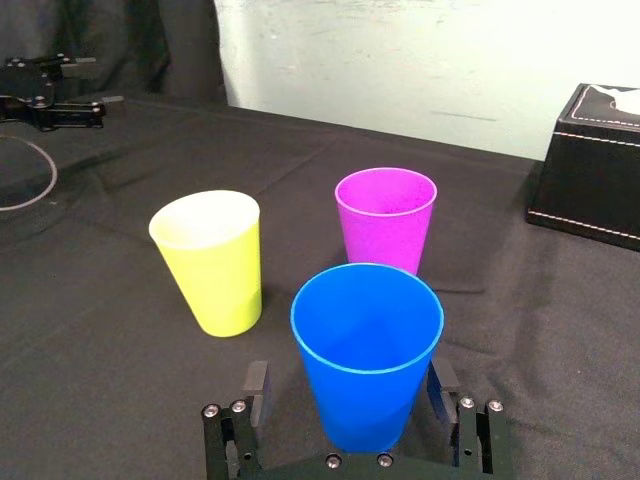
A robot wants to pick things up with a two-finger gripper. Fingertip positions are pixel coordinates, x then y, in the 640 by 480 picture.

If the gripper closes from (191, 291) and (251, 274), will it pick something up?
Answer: No

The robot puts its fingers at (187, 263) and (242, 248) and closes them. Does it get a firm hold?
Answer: No

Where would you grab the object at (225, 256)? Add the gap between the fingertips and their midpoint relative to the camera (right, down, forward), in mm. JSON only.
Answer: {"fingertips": [[145, 273], [280, 239]], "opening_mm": 85, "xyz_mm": [-68, 6, 249]}

